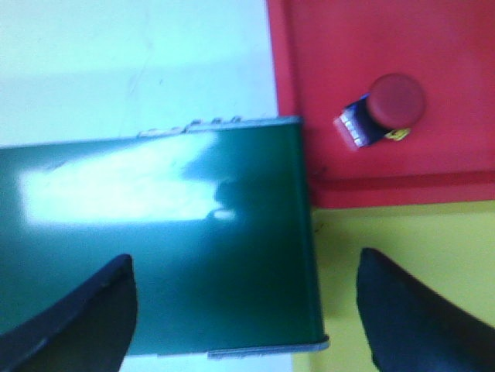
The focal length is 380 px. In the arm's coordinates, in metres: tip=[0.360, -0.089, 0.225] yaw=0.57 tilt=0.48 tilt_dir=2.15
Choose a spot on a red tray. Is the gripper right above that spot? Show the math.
Red tray: pixel (334, 46)
Where the gripper would land: (255, 249)
Gap right in the image ≈ 0.075 m
Gap up in the image ≈ 0.171 m
Image right, in the arm's axes = (cos(yaw), sin(yaw)) = (cos(0.57), sin(0.57)) = (0.842, 0.540)
Image up, in the arm's axes = (-sin(yaw), cos(yaw)) = (-0.540, 0.842)
Move = gap right × image right + gap up × image up = 0.075 × (0.842, 0.540) + 0.171 × (-0.540, 0.842) = (-0.029, 0.184) m
Target = tip + move = (0.360, -0.089) + (-0.029, 0.184) = (0.331, 0.095) m
Length of the move = √((-0.029)² + 0.184²) = 0.186 m
Lined up (within 0.02 m)? 0.186 ≥ 0.02, so no
